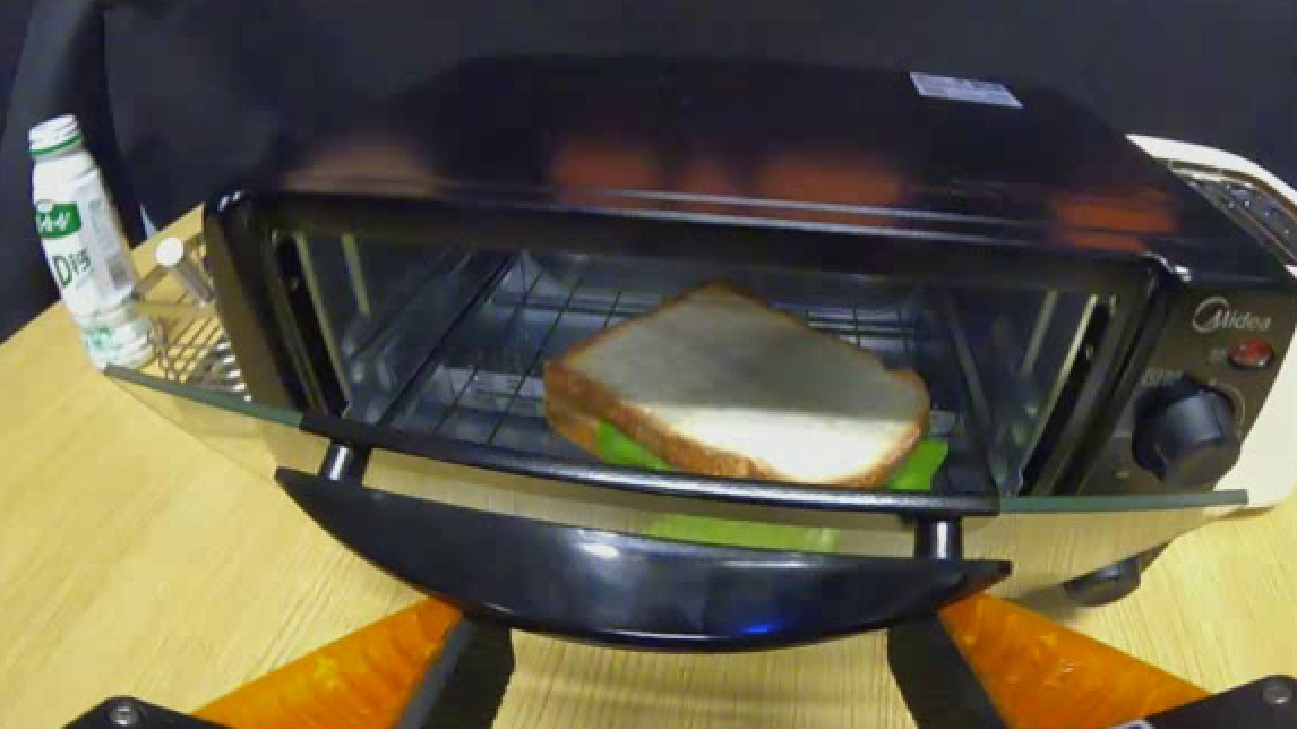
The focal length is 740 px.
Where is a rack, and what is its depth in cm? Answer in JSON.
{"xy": [499, 345], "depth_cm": 32.9}
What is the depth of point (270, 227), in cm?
17.7
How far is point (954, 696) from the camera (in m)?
0.095
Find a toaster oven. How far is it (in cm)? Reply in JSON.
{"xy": [768, 211], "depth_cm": 16.7}
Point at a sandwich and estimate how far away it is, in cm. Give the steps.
Location: (734, 388)
Opposite edges: (562, 354), (926, 418)
Size in pixels = √((926 − 562)² + (418 − 354)²) = 370 px
True size ≈ 11.5 cm
Depth = focal length × true size ÷ size in pixels = 740 × 11.5 ÷ 370 = 23.0 cm
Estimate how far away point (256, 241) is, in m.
0.179
